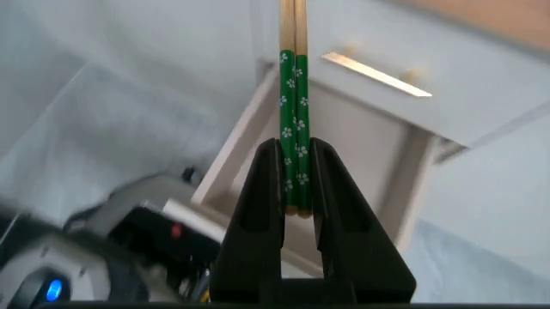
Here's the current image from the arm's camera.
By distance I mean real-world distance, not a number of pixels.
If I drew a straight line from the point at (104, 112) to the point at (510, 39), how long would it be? 120.9 cm.
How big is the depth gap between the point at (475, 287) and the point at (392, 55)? 54.9 cm.
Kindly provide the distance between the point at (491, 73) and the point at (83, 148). 126.0 cm.
